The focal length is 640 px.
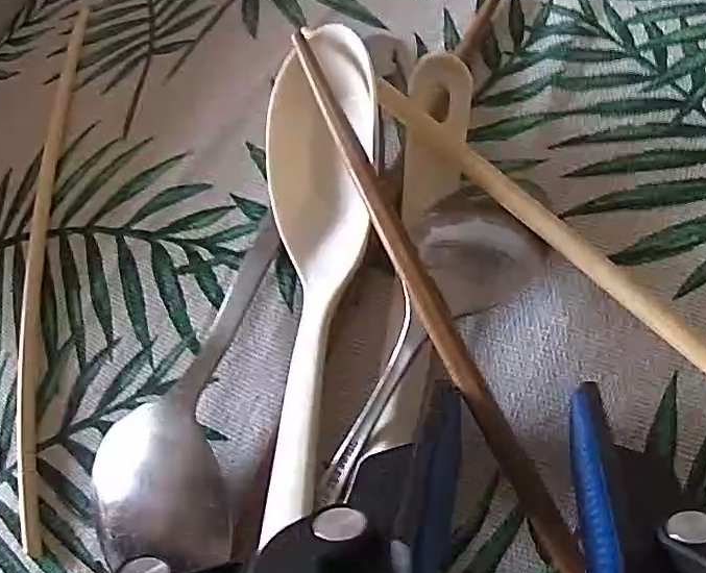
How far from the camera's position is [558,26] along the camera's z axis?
162mm

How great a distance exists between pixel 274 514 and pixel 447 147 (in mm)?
89

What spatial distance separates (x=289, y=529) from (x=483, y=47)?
137 millimetres

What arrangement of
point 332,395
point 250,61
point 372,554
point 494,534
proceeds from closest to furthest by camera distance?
point 372,554, point 494,534, point 332,395, point 250,61

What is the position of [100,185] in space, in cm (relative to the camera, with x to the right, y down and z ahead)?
(-8.0, -2.9, 18.7)

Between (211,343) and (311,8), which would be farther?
(311,8)

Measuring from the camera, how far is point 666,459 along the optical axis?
0.383 feet

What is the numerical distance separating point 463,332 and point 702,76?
94mm

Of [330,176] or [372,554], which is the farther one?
[330,176]

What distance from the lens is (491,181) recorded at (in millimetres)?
141

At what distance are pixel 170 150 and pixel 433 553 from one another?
0.142 meters

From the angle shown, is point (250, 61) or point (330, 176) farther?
point (250, 61)

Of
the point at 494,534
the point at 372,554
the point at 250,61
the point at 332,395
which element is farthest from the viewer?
the point at 250,61

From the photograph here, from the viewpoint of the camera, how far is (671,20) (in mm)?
154

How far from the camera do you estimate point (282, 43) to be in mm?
188

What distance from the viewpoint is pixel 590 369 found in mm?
128

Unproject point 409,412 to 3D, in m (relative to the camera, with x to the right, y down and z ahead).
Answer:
(0.011, 0.027, 0.136)

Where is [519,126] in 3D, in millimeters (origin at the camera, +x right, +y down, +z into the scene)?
(41, -40, 154)

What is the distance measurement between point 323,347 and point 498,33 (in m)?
0.100

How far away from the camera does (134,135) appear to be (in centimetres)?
19.1

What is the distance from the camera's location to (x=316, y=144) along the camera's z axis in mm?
152

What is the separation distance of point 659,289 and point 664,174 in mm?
30

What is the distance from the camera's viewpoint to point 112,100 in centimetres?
20.1
